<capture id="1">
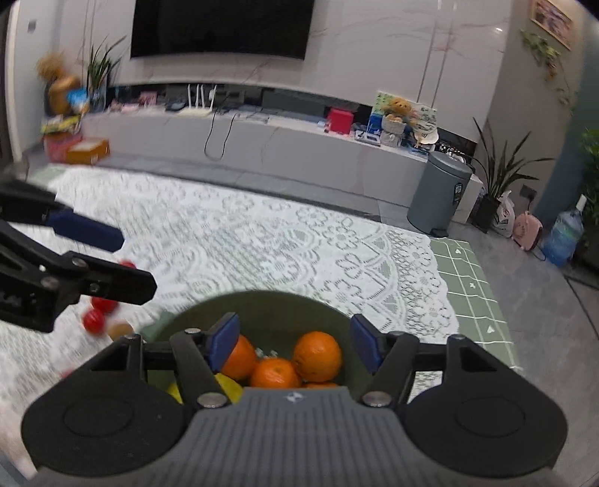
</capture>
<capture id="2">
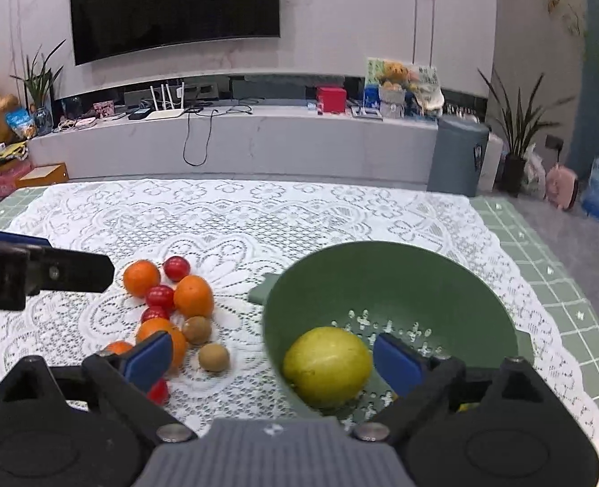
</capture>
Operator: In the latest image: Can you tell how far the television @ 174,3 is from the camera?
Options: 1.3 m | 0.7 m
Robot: 1.3 m
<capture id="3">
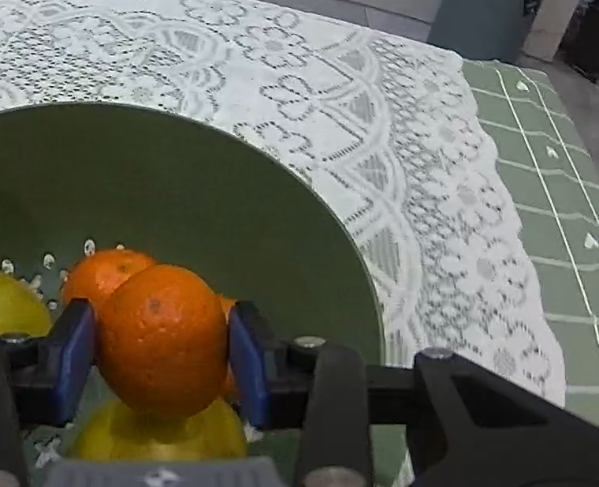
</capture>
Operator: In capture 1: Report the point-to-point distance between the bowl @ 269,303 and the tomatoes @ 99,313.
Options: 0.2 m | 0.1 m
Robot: 0.2 m
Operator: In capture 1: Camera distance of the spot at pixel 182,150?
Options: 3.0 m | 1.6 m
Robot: 1.6 m
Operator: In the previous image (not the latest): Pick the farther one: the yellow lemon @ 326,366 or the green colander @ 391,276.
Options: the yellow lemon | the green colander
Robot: the green colander
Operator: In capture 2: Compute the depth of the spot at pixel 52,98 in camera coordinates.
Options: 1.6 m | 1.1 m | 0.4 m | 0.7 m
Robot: 1.6 m
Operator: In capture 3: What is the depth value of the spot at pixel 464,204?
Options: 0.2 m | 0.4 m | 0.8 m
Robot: 0.4 m
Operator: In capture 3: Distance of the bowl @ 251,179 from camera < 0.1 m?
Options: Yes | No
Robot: No
